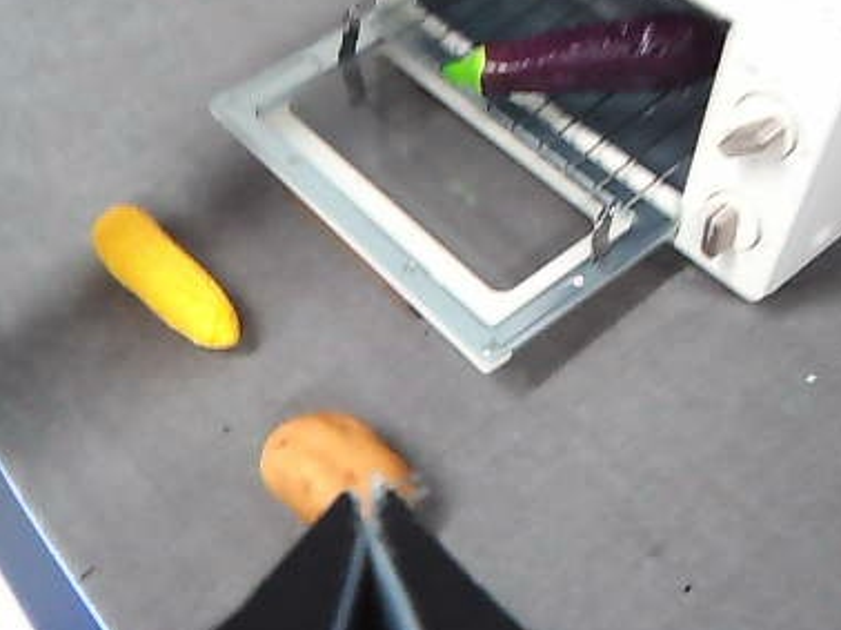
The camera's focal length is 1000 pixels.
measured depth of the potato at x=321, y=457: 53.5 centimeters.
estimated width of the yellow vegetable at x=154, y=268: 4.1 centimeters.
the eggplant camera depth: 59.4 centimeters.
